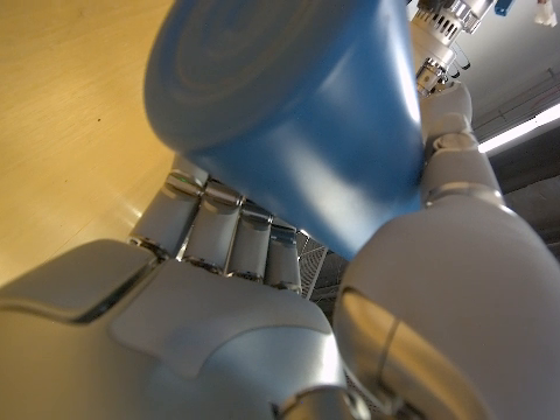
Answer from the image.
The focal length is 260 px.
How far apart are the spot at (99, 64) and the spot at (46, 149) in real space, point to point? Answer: ~8.8 cm
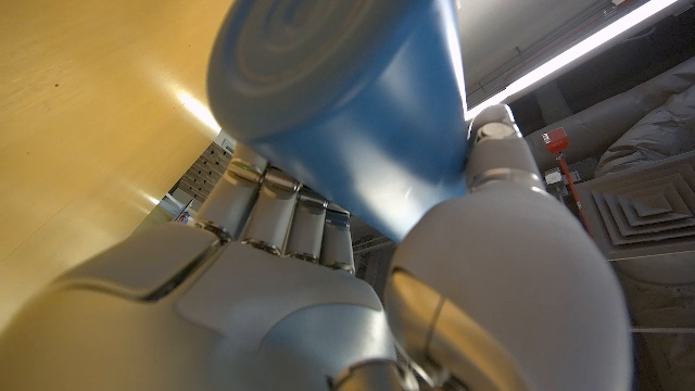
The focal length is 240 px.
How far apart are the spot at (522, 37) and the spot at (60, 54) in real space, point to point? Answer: ~458.0 cm
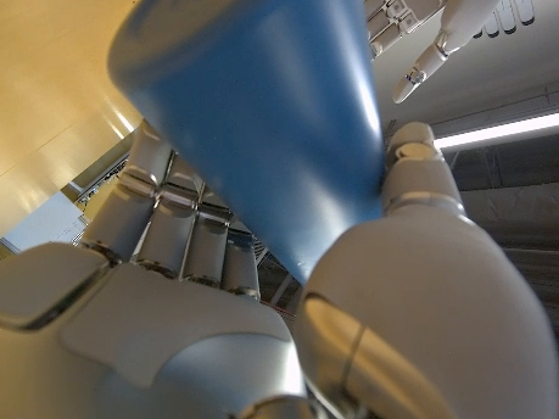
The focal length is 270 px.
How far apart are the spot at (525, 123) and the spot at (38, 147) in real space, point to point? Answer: ~358.0 cm
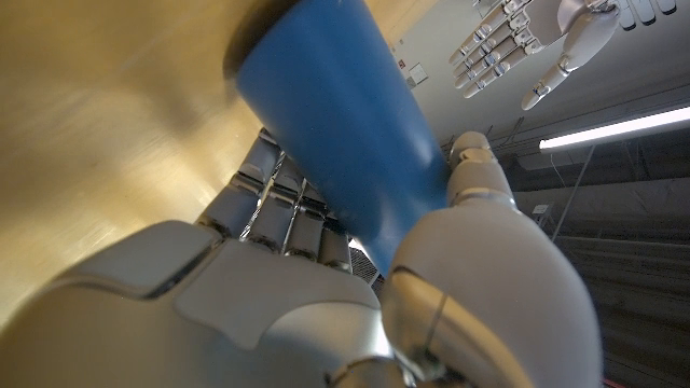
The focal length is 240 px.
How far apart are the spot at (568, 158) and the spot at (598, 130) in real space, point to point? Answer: ~188.5 cm
